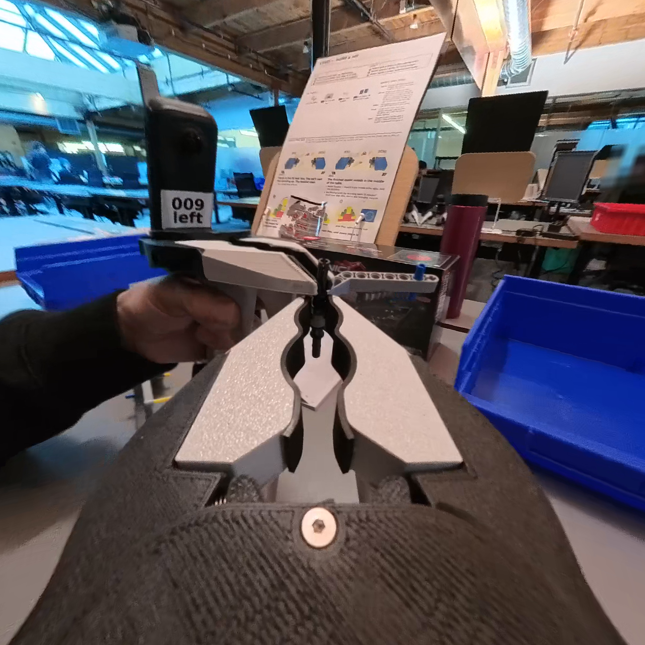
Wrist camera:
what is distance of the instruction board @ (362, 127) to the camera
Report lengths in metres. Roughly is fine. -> I'd estimate 0.56 metres.
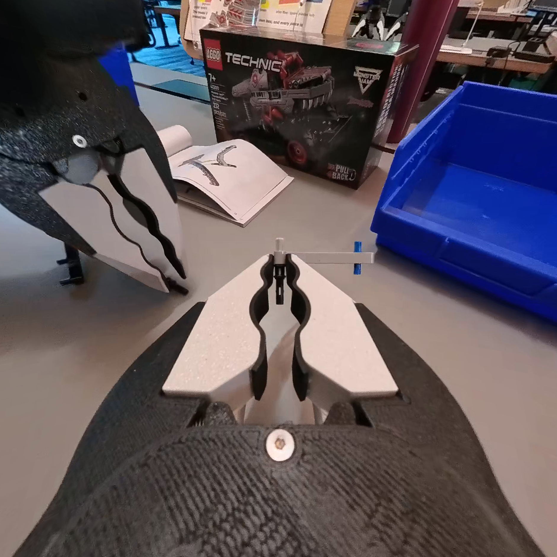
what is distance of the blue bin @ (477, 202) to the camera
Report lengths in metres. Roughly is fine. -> I'd estimate 0.32 metres.
